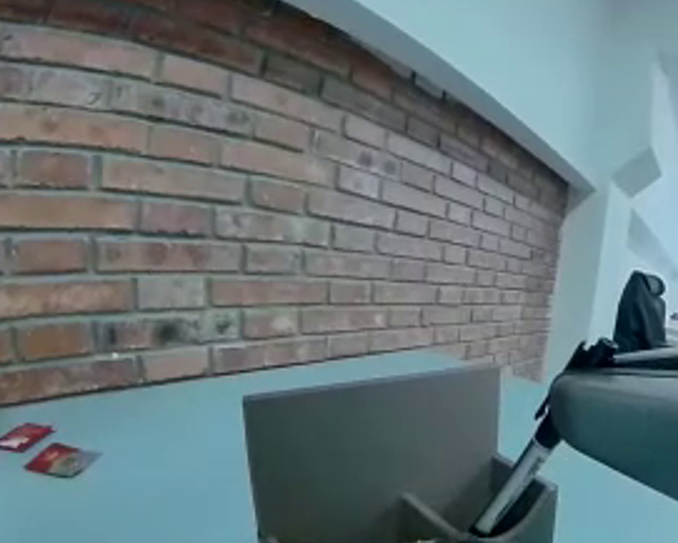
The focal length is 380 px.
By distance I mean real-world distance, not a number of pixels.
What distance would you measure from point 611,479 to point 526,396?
295 mm

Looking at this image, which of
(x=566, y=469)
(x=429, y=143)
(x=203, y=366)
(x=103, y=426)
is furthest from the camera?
(x=429, y=143)

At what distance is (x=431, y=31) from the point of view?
0.716 meters

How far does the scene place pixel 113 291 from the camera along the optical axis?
0.554 m

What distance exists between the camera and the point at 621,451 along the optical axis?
0.071 meters

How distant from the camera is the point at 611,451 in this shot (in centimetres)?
7.5

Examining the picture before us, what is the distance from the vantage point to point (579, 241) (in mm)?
1386

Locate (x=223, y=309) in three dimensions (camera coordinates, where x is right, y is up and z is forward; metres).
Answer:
(-0.196, -0.059, 0.659)

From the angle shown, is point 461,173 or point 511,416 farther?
point 461,173

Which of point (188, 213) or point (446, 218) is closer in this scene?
point (188, 213)

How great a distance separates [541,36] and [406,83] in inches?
21.21

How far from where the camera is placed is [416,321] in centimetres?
95.1

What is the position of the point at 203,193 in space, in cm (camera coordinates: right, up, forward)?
(-21.5, 12.5, 62.9)

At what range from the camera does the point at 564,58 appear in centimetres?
109.6

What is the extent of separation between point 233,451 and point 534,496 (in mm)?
326

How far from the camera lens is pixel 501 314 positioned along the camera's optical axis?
120.3 centimetres

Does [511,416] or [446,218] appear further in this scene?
[446,218]

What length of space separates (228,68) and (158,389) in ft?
1.689

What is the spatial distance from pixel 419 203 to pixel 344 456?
2.705 ft

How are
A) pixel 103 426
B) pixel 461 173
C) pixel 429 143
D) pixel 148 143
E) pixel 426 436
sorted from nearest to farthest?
pixel 426 436 → pixel 103 426 → pixel 148 143 → pixel 429 143 → pixel 461 173

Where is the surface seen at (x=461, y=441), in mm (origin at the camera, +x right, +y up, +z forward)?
(66, -95, 189)

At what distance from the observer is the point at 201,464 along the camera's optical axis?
1.188ft

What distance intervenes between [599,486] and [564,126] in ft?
3.952
